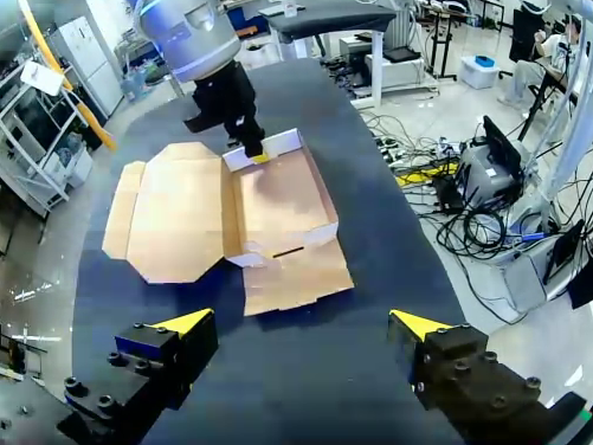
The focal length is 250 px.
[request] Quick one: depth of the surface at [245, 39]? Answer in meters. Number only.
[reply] 3.300
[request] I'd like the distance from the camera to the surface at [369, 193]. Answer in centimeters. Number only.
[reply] 36.1
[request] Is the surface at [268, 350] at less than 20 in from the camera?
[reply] Yes.
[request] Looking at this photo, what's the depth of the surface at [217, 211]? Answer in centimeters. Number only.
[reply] 32.6
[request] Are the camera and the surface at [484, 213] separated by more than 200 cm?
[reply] No.
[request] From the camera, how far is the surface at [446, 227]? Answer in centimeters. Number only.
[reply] 96.7
